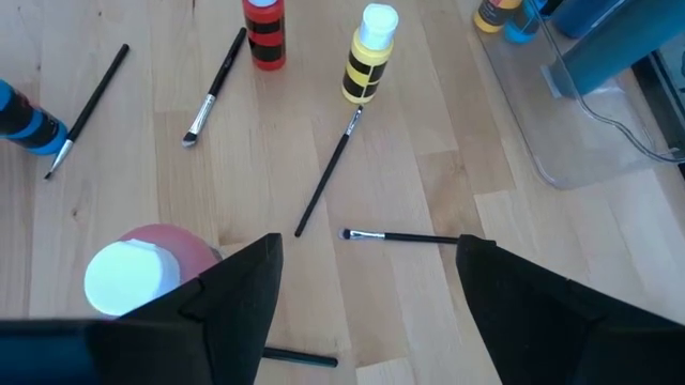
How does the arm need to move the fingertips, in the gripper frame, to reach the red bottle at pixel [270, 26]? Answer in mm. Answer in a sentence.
Along the gripper's own axes, the red bottle at pixel [270, 26] is offset from the fingertips by 70 millimeters to the left, 82 millimeters up and 220 millimeters forward.
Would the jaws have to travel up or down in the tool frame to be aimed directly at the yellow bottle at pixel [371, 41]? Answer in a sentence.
In the gripper's own frame, the vertical direction toward the yellow bottle at pixel [371, 41] is up.
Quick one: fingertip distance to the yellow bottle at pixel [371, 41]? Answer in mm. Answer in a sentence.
The gap between the jaw tips and the yellow bottle at pixel [371, 41] is about 203 millimeters.
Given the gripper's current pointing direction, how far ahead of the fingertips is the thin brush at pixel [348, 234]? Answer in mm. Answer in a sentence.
Projected onto the approach axis, the distance from the fingertips to the thin brush at pixel [348, 234] comes to 174 millimeters.
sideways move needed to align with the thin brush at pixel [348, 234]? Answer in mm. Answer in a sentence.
To line the gripper up with the thin brush at pixel [348, 234], it needs to move 5 millimeters to the left.
